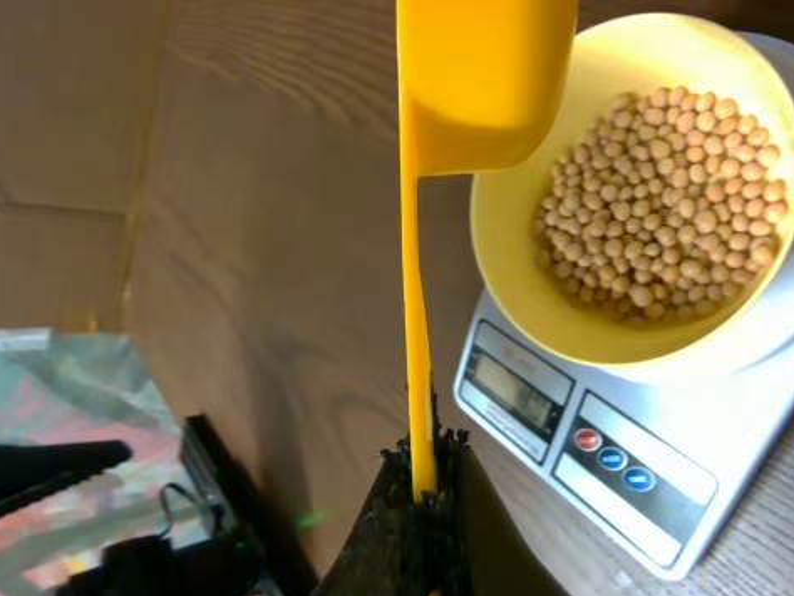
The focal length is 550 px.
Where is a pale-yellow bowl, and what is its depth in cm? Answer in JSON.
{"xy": [642, 52], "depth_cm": 18.7}
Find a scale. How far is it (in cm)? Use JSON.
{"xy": [645, 446], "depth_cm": 24.0}
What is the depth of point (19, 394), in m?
0.88
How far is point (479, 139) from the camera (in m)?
0.11
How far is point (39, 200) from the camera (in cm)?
77.6
